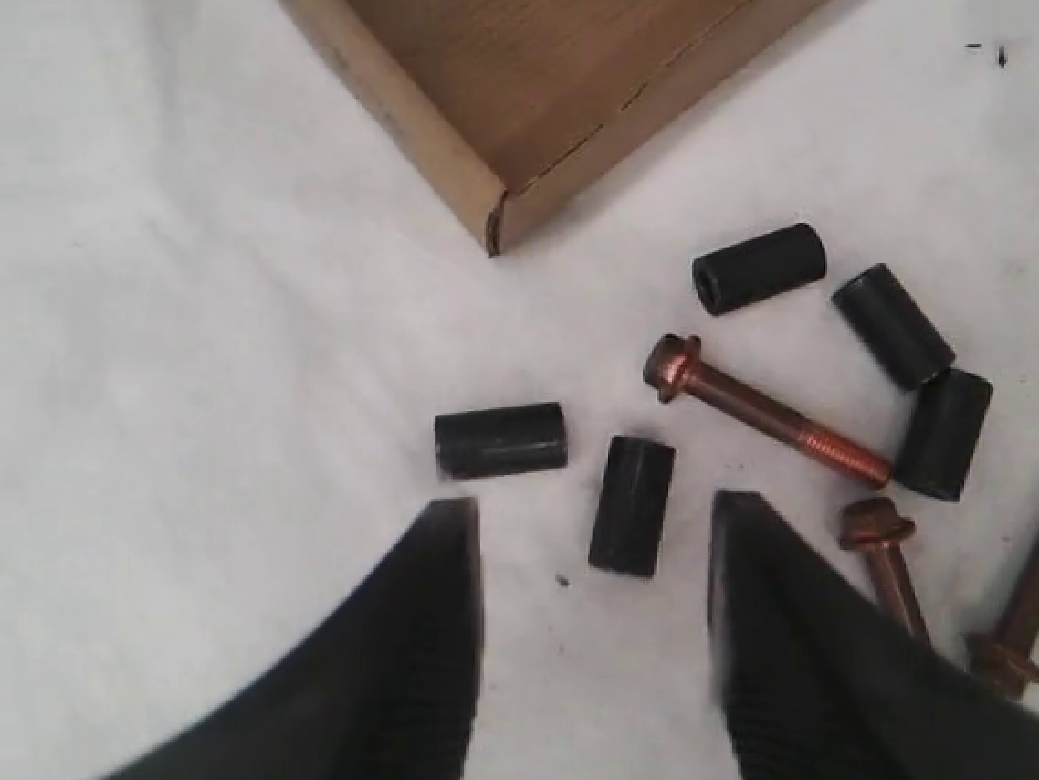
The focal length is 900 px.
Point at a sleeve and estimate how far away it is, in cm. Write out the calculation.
Pixel: (632, 506)
Edges: (619, 574), (644, 440)
Span in pixels = sqrt((644 - 619)^2 + (574 - 440)^2) = 136 px
Real span: about 3.5 cm
Distance from the camera = focal length * real span / span in pixels = 900 * 3.5 / 136 = 23.2 cm
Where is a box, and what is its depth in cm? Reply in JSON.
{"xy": [548, 22], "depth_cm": 26.3}
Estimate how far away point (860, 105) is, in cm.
27.2
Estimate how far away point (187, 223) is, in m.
0.240
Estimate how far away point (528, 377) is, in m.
0.244
